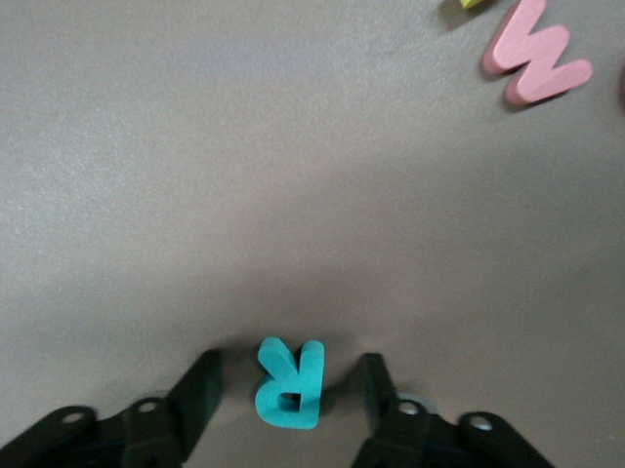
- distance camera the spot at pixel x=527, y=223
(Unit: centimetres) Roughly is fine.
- 14 centimetres
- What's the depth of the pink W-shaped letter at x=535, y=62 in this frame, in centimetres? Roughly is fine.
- 13 centimetres
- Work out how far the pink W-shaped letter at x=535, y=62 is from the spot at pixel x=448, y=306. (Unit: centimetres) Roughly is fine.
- 9 centimetres
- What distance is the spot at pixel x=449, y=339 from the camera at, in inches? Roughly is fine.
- 6 inches
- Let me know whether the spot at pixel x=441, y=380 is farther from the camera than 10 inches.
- No
